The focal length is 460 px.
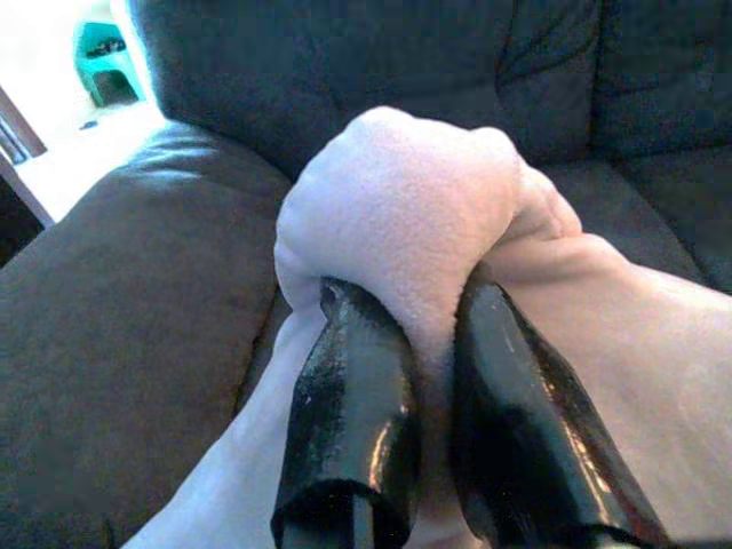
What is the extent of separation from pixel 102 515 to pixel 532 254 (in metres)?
0.343

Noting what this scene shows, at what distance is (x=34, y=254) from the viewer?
1.580 ft

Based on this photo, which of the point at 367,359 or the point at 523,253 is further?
the point at 523,253

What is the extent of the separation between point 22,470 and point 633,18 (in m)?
0.796

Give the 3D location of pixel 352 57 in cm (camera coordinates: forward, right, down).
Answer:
(61.4, -1.6, -28.0)

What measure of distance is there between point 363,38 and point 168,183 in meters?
0.318

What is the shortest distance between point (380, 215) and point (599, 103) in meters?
0.689

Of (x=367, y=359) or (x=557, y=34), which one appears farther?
(x=557, y=34)

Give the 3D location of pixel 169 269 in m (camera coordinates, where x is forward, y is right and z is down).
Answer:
(0.469, -0.200, 0.003)

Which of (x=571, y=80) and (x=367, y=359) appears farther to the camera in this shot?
(x=571, y=80)

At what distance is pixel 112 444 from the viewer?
33.5cm

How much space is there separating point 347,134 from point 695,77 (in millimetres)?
714

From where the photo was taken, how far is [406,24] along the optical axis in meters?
0.599

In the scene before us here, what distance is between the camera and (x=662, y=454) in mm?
83

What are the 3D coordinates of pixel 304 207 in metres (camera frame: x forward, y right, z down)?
(0.086, -0.011, -0.011)

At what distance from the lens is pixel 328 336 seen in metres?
0.065

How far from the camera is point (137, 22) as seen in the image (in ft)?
2.028

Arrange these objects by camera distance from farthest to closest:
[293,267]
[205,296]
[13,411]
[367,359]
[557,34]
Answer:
[557,34] → [205,296] → [13,411] → [293,267] → [367,359]

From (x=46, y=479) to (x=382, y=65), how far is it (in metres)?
0.569

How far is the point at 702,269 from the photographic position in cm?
51.6

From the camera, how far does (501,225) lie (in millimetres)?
80

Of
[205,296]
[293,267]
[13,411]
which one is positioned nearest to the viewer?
[293,267]

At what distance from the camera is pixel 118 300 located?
0.423 metres
